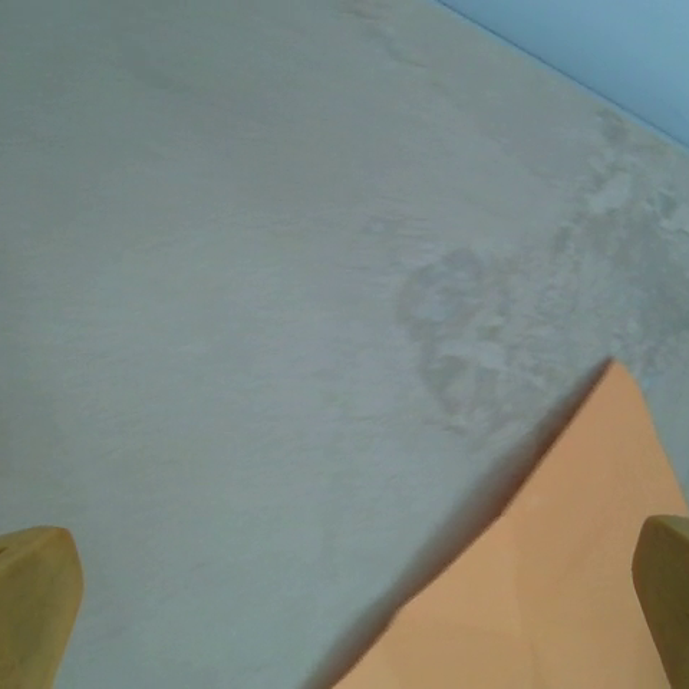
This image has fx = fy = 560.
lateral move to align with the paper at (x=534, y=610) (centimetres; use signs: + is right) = 8.3
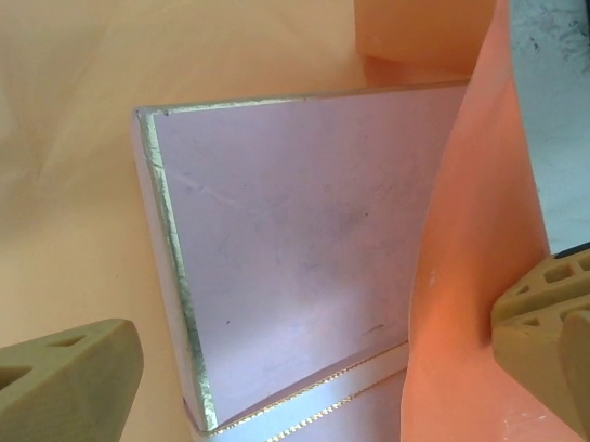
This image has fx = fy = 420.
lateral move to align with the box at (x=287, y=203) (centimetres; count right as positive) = -1.7
